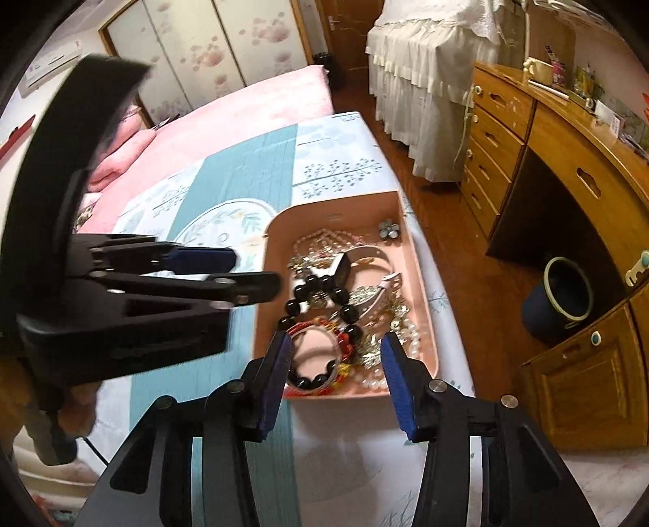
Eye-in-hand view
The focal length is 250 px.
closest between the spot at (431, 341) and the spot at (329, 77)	The spot at (431, 341).
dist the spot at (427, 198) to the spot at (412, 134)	39cm.
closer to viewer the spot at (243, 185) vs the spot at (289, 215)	The spot at (289, 215).
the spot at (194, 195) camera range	40cm.
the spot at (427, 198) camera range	116cm.
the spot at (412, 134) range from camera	115cm.
